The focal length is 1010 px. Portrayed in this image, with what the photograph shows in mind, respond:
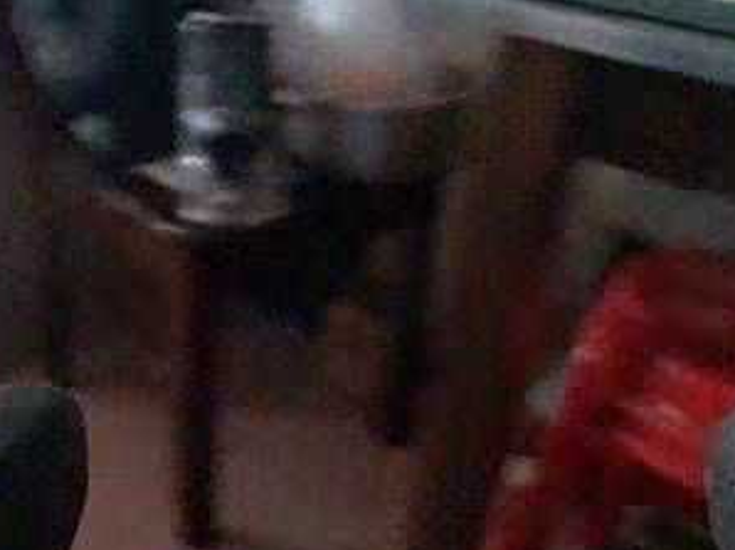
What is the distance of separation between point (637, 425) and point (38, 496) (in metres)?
0.797

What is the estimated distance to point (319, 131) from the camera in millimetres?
1074

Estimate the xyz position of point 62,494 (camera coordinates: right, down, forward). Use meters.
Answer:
(-0.028, 0.020, 0.090)

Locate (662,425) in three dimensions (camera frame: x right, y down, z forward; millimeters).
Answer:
(236, 122, 807)

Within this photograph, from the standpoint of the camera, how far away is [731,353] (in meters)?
0.827

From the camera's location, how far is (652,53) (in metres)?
0.628

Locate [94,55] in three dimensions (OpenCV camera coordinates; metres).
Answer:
(-0.283, -0.224, 1.058)

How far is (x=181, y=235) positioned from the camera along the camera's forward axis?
0.970m

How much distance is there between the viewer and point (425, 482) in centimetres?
88.1

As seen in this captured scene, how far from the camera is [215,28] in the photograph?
3.027ft

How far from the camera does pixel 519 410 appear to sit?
856 millimetres

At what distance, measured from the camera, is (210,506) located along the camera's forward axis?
109.4 cm

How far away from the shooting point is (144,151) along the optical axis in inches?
42.79
